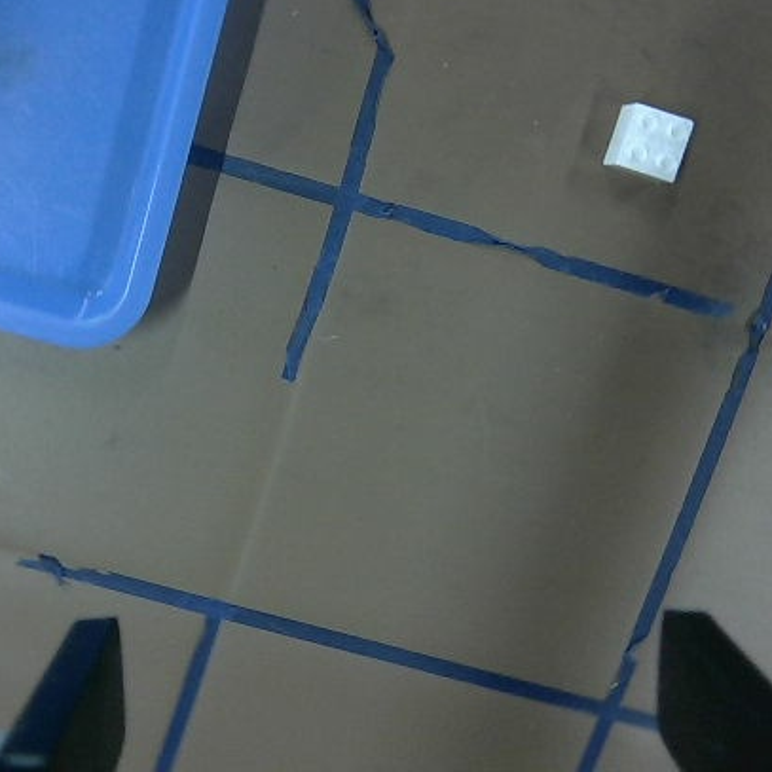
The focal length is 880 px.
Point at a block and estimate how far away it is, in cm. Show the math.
Location: (651, 137)
Endpoints: (615, 131), (683, 153)
Span in the image = sqrt((683 - 615)**2 + (153 - 131)**2) = 71 px
Real span ~ 3.6 cm
Depth = focal length * real span / span in the image = 880 * 3.6 / 71 = 44.6 cm
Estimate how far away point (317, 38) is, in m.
0.45
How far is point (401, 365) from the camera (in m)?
0.48
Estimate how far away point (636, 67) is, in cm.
45.6
